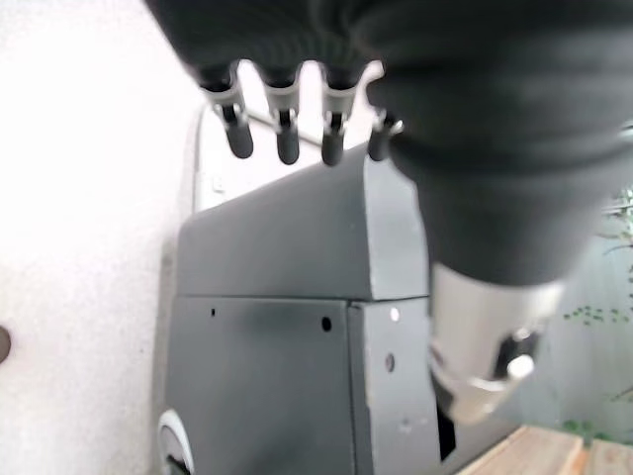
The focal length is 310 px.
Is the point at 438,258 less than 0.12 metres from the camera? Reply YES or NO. YES.
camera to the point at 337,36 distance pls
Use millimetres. 67 millimetres.
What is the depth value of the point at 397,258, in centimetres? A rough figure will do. 24 centimetres.
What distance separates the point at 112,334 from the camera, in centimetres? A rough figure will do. 46 centimetres.
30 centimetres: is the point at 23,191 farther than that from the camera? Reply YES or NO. YES.
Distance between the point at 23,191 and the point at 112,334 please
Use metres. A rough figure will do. 0.23 metres.
